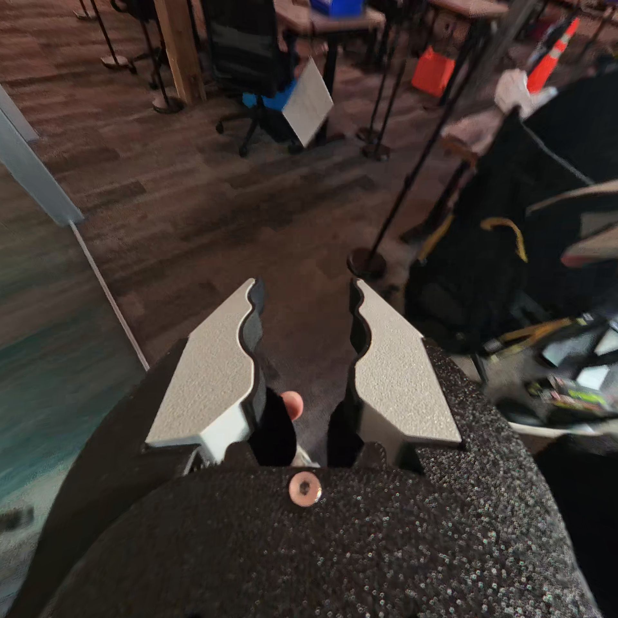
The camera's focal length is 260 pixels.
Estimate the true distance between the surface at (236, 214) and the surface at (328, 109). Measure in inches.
I'd say 36.5 in.

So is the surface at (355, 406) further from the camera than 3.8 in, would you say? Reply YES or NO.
NO.

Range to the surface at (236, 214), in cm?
Somewhere near 172.0 cm.

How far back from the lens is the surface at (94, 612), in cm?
Looks like 3.6 cm.

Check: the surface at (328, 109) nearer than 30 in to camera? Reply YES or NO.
NO.

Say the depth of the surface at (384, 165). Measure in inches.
Around 88.2 in.

